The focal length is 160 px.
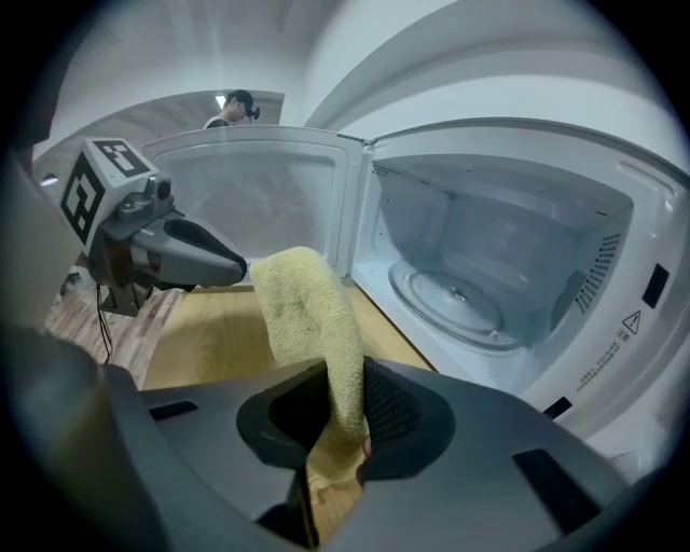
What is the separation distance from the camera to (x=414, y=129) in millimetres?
139

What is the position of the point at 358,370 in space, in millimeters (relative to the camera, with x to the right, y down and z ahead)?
(7, 58, 91)

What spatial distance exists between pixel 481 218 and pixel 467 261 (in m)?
0.11

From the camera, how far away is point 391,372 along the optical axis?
7.7 cm

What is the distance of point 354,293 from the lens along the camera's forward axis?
29.5 cm

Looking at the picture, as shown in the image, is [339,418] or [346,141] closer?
[339,418]

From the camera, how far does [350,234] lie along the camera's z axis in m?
0.27

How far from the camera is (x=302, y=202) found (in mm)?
229

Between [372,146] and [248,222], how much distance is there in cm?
22.0

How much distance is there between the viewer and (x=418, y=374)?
0.07 m

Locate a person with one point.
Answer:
[238,109]

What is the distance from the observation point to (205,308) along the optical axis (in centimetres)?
20.5

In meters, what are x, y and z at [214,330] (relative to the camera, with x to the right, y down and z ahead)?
(-0.181, 0.075, 0.178)

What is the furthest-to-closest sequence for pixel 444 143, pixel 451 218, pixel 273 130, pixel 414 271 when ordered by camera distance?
pixel 451 218
pixel 414 271
pixel 273 130
pixel 444 143

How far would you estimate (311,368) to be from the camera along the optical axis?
0.09 m

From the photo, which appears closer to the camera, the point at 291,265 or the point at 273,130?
the point at 291,265

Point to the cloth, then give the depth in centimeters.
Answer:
(314, 325), 10.9 centimeters

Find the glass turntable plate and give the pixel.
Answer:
[453, 297]

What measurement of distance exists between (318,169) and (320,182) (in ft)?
0.06

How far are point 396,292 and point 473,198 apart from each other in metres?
0.31
